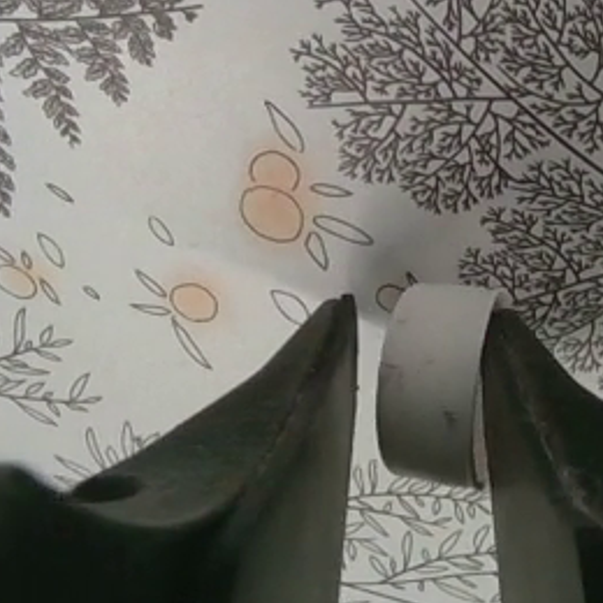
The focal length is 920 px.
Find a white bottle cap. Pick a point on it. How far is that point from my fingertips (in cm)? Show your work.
Where the fingertips would meet: pixel (418, 322), depth ~ 14.9 cm
White bottle cap: pixel (432, 386), depth ~ 13.7 cm
Forward = object depth - fingertip depth = 13.7 - 14.9 = -1.2 cm
Right of the fingertips ~ 0.2 cm
Down from the fingertips ~ 0.8 cm
Total distance = sqrt(forward**2 + right**2 + down**2) = sqrt((-1.2)**2 + 0.2**2 + 0.8**2) = 1.5 cm
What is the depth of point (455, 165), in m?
0.142
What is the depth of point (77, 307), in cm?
16.5
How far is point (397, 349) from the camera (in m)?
0.139
